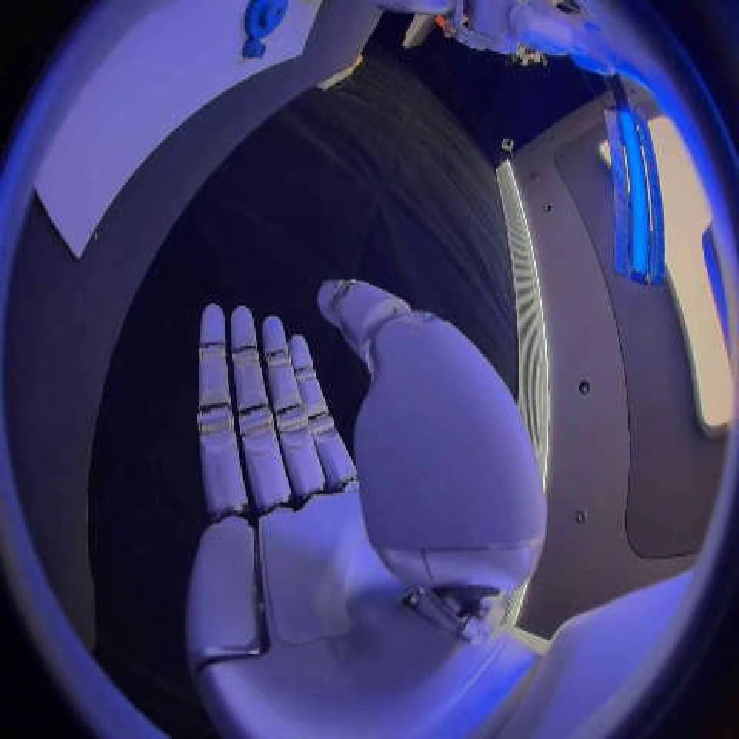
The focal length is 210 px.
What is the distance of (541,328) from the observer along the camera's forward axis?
4.444 ft

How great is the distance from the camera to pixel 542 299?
4.552 ft

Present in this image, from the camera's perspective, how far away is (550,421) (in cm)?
115.7

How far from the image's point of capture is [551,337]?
128.1cm
